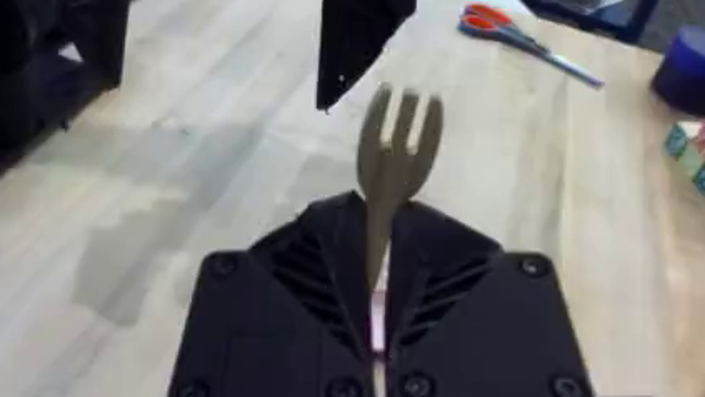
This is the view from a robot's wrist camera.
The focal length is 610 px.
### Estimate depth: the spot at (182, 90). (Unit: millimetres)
It's about 585 millimetres away.

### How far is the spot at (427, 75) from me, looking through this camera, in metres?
I'd estimate 0.681 metres.

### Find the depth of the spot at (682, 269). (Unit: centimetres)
I'd say 51.3 centimetres.

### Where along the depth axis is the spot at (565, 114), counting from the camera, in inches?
26.4 inches from the camera.

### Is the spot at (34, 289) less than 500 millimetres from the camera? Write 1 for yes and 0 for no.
1

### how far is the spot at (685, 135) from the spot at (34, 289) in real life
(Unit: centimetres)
approx 61.1 centimetres

